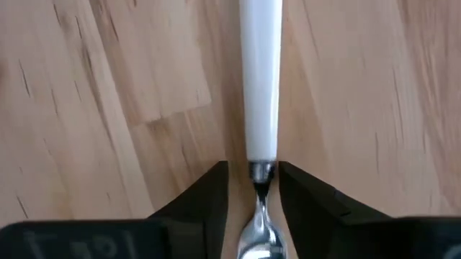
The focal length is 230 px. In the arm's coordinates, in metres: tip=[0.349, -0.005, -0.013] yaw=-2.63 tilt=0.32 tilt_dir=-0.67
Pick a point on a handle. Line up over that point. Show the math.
Handle: pixel (264, 56)
Where the gripper would land: (257, 169)
Offset right in the image ≈ 0.003 m
Offset up in the image ≈ 0.048 m
Image right, in the arm's axes = (cos(yaw), sin(yaw)) = (cos(-2.63), sin(-2.63)) = (-0.872, -0.490)
Image up, in the arm's axes = (-sin(yaw), cos(yaw)) = (0.490, -0.872)
Move = offset right · image right + offset up · image up = 0.003 · (-0.872, -0.490) + 0.048 · (0.490, -0.872) = (0.021, -0.043) m
Target = tip + move = (0.349, -0.005) + (0.021, -0.043) = (0.370, -0.048) m
Distance to move = √(0.021² + (-0.043)²) = 0.048 m
Lined up already (within 0.02 m)? 0.048 ≥ 0.02, so no
